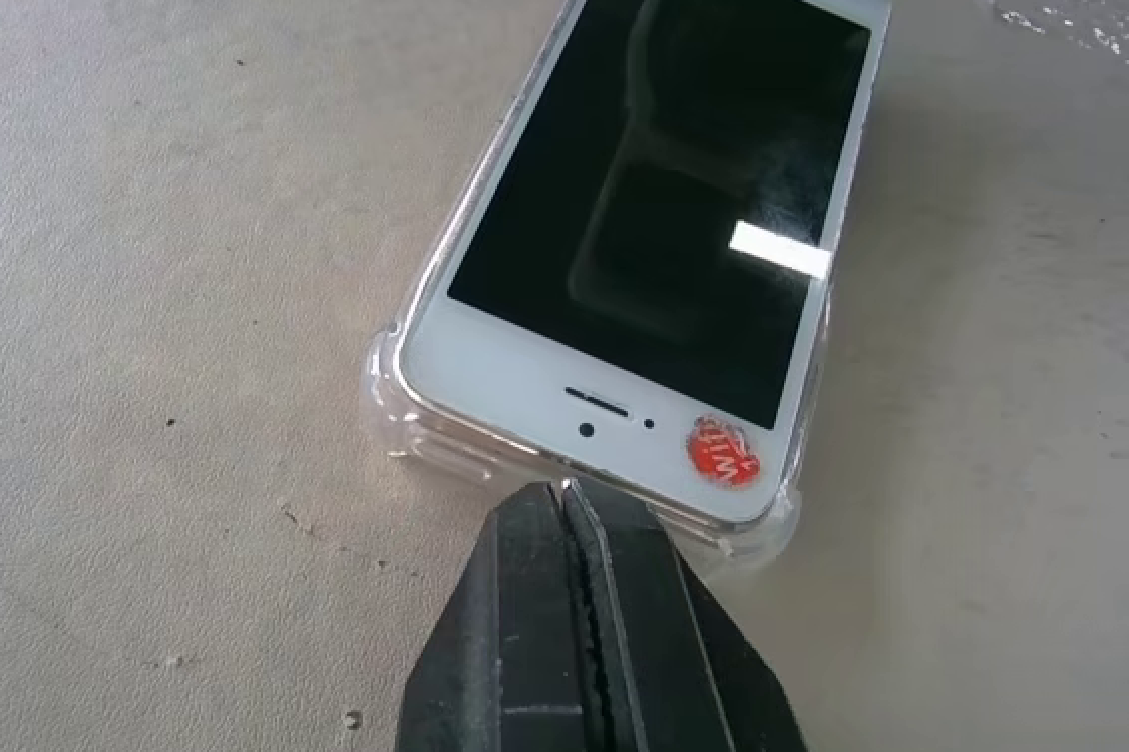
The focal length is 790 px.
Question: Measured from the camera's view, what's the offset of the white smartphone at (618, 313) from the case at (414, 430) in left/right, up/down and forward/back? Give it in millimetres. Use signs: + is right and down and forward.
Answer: [+30, -17, +7]

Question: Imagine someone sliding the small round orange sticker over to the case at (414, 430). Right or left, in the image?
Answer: left

